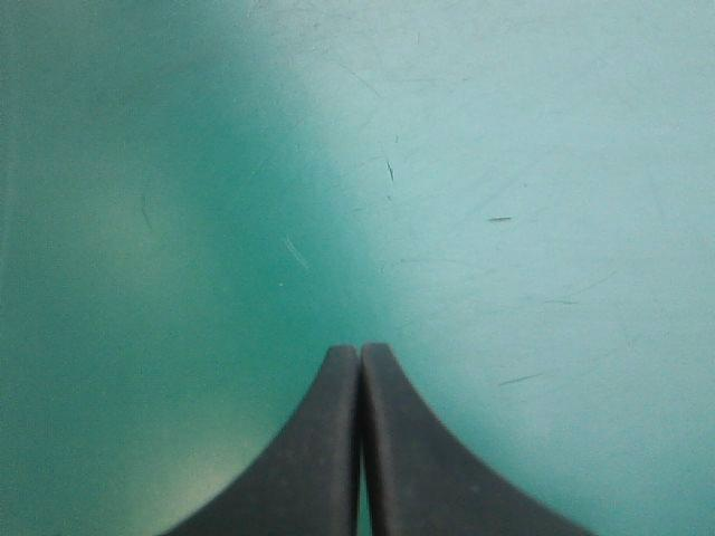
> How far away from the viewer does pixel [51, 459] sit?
about 21.6 cm
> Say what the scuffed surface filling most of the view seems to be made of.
Smooth, hard material, possibly plastic or painted metal
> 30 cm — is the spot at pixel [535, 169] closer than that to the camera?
yes
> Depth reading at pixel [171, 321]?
about 22.7 cm
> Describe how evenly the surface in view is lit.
The lighting is uneven, with a darker shadowed band running diagonally between paler areas.
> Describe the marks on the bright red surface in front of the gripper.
The surface is teal-green, not red; it has thin scratches and dark scuffs.
